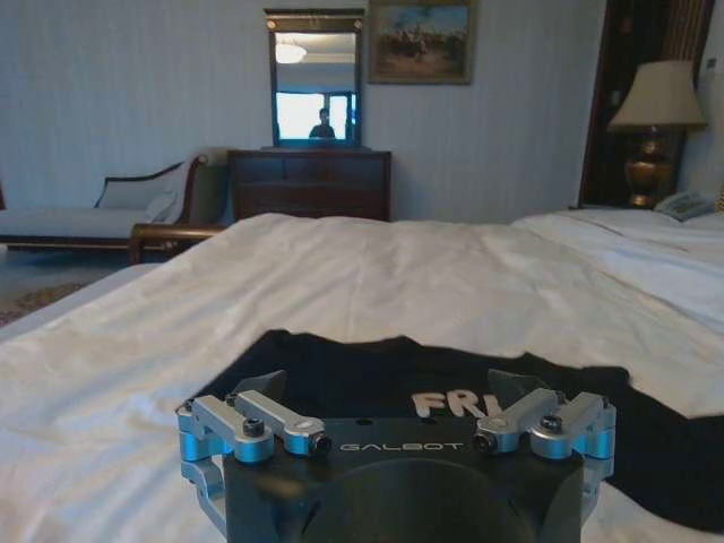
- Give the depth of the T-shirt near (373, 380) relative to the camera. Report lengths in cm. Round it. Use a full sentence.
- The T-shirt near (373, 380) has a depth from the camera of 49 centimetres.
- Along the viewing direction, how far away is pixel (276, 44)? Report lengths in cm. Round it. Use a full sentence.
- The distance between the lens and pixel (276, 44) is 338 centimetres.
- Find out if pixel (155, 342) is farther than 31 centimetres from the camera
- Yes.
